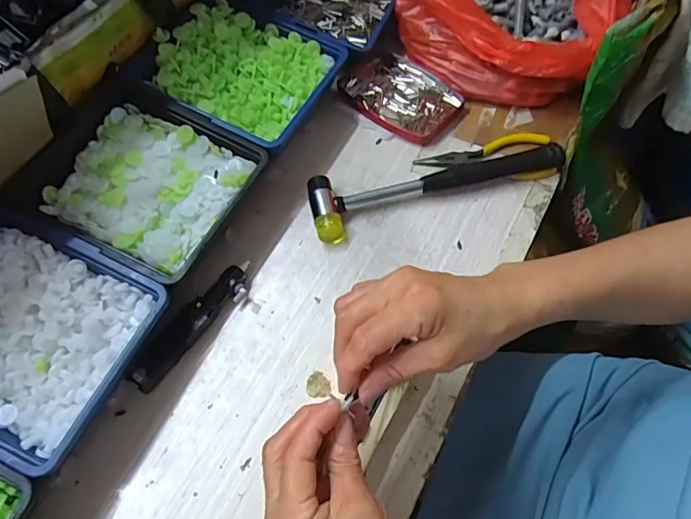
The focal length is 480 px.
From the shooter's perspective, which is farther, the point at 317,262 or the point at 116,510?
the point at 317,262

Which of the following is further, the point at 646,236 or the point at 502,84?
the point at 502,84

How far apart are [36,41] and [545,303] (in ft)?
1.27

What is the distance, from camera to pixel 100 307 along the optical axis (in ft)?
1.19

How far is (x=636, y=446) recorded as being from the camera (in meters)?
0.35

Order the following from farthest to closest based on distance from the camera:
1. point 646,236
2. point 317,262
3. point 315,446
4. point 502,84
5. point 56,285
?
1. point 502,84
2. point 317,262
3. point 56,285
4. point 646,236
5. point 315,446

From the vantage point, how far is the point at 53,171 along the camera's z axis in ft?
1.34

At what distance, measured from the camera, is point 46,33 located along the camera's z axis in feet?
1.13

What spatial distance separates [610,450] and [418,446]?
154 mm

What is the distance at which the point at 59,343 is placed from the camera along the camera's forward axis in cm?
35.3

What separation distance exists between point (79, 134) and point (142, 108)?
5.8 centimetres

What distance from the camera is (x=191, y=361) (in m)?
0.39

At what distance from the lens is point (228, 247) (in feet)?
1.41

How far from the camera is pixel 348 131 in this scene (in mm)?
498

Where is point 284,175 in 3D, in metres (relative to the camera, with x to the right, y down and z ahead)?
(-0.060, -0.081, 0.468)

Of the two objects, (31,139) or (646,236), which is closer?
(646,236)

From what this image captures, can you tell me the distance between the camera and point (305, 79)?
18.07 inches

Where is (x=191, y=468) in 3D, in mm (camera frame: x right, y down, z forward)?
(-113, 153, 352)

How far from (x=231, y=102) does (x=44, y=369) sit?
0.28 metres

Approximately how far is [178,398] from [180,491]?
0.07 meters

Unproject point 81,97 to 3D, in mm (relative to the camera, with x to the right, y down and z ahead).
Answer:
(-236, -144, 429)

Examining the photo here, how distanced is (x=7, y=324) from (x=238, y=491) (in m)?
0.21

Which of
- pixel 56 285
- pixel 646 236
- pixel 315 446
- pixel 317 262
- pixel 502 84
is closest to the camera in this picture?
pixel 315 446
